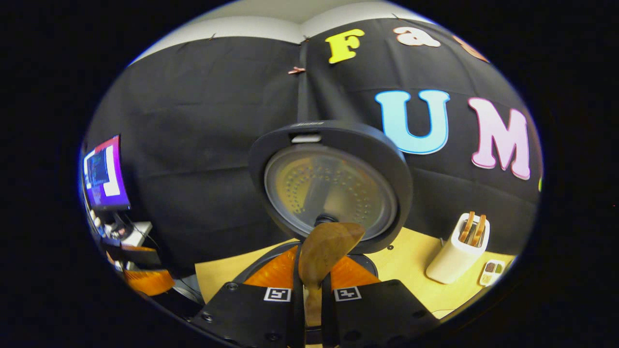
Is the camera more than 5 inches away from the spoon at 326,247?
Nope
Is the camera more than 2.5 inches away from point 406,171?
Yep
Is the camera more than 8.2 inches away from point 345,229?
Nope
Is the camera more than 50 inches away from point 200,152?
Nope
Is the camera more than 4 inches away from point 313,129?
Yep
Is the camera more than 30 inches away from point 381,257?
Nope
